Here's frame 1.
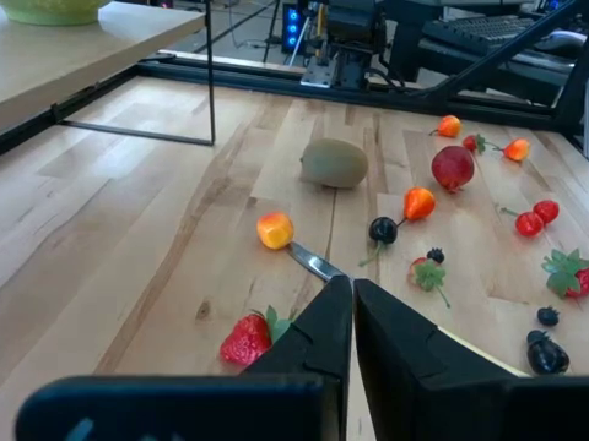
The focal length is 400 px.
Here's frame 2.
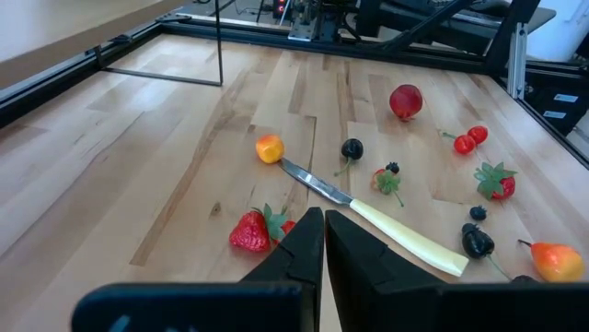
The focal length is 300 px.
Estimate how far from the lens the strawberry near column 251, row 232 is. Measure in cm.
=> Approx. 23 centimeters.
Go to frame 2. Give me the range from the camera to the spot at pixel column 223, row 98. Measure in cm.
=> Approx. 44 centimeters.
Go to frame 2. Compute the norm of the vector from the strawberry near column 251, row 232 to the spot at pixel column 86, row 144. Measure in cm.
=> Approx. 24 centimeters.
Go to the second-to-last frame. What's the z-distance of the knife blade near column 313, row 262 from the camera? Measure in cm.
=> Approx. 33 centimeters.
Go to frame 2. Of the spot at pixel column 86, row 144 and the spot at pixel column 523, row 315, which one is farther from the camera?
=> The spot at pixel column 86, row 144.
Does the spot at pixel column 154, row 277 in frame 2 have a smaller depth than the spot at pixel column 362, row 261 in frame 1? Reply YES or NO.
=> YES.
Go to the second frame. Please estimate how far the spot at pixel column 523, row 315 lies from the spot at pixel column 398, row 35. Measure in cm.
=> Approx. 74 centimeters.
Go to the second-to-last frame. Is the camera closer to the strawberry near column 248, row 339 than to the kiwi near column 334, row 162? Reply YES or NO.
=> YES.
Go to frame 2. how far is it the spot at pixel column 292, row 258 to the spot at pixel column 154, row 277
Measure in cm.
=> Approx. 19 centimeters.
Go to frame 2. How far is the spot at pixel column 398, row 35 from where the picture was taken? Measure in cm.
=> Approx. 67 centimeters.
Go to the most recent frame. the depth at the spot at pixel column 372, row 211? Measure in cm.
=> Approx. 28 centimeters.
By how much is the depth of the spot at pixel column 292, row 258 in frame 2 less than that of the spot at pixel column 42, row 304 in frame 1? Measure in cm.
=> 21 centimeters.
